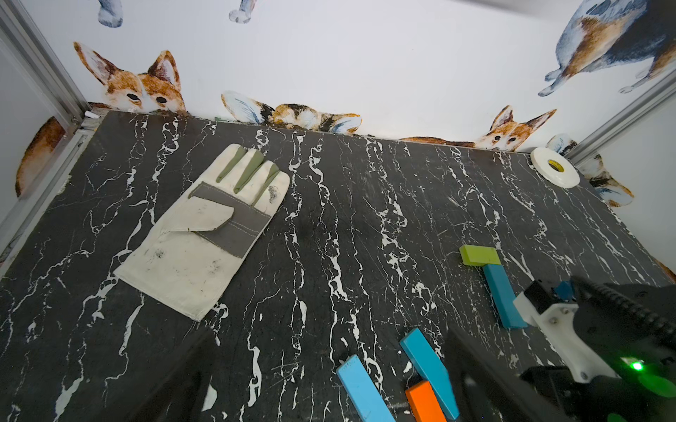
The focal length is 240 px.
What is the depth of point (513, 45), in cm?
43.4
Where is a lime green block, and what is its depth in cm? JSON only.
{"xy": [477, 255], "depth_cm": 39.8}
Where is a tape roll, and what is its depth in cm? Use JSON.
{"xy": [555, 167], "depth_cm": 60.7}
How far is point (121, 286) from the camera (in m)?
0.283
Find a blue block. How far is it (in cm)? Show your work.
Location: (364, 396)
Opposite edges: (352, 400), (375, 387)
Apparent size = √((375 − 352)² + (400 − 387)²) = 26 px
Actual size ≈ 2.9 cm
Distance = focal length × actual size ÷ apparent size = 240 × 2.9 ÷ 26 = 26.8 cm
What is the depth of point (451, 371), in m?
0.091
